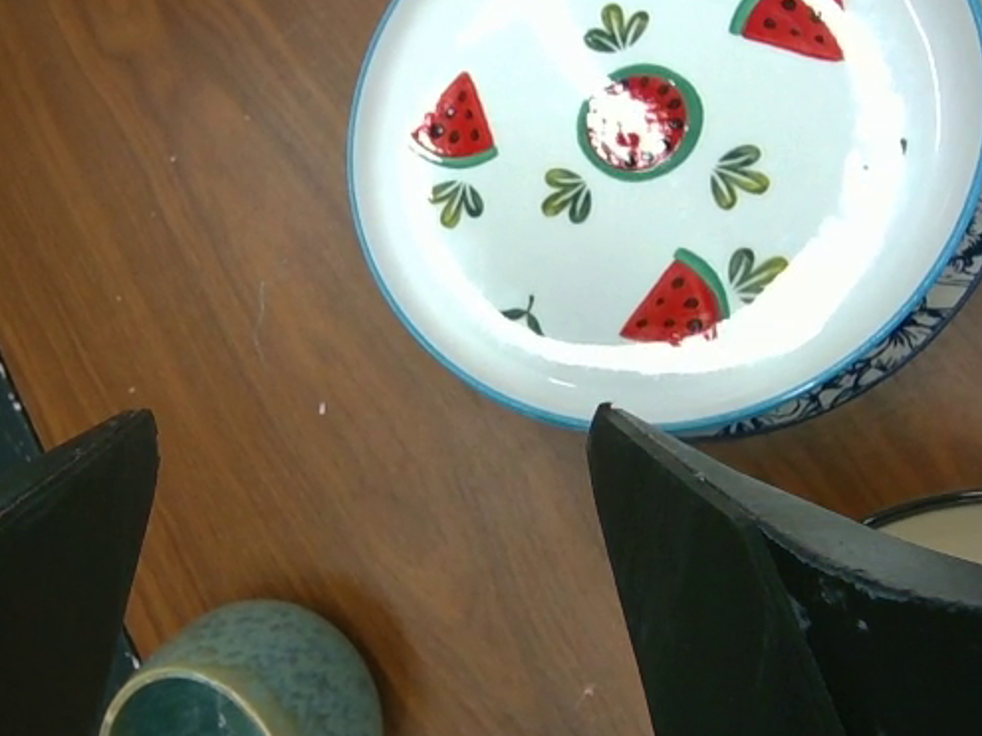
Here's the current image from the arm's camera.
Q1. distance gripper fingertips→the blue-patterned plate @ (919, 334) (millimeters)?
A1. 208 mm

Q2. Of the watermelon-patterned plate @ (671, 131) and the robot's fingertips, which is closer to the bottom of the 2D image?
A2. the robot's fingertips

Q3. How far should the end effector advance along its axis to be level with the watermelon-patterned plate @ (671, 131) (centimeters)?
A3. 14 cm

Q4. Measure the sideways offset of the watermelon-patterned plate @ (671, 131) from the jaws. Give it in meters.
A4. 0.10 m to the right

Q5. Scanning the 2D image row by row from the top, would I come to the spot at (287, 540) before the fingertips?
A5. no

